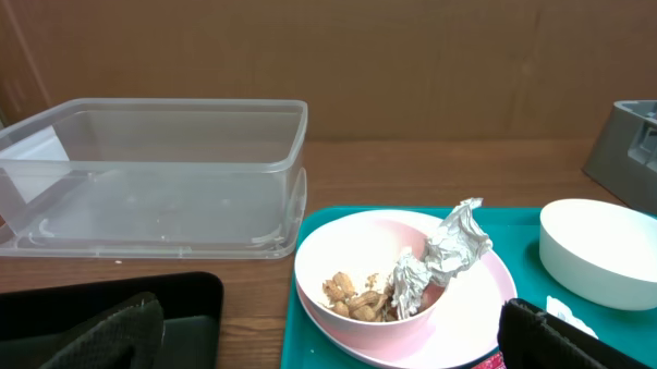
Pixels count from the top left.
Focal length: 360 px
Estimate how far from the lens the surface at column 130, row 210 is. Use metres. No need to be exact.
about 0.34 metres

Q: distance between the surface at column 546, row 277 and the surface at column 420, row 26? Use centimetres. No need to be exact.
about 39 centimetres

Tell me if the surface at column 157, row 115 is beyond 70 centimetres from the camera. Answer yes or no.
no

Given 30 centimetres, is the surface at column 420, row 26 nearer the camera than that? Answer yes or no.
no

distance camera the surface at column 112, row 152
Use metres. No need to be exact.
about 0.50 metres

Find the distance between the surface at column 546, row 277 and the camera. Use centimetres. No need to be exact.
about 33 centimetres

